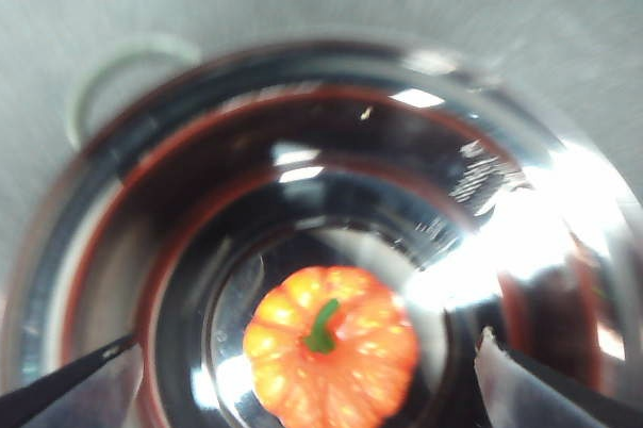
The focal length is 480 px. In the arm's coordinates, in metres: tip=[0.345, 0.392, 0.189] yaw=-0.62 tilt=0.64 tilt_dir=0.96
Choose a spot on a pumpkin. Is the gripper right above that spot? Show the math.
Pumpkin: at (330, 354)
Going straight down, the gripper lands at: (309, 359)
Error right in the picture ≈ 0.008 m
Error up in the picture ≈ 0.002 m
Picture right, in the arm's axes = (cos(yaw), sin(yaw)) = (cos(-0.62), sin(-0.62)) = (0.814, -0.581)
Picture up, in the arm's axes = (-sin(yaw), cos(yaw)) = (0.581, 0.814)
Move = error right × picture right + error up × picture up = 0.008 × (0.814, -0.581) + 0.002 × (0.581, 0.814) = (0.008, -0.003) m
New position = tip + move = (0.345, 0.392) + (0.008, -0.003) = (0.353, 0.389) m
Length of the move = √(0.008² + (-0.003)²) = 0.009 m
Lined up (within 0.02 m)? 0.009 < 0.02, so yes
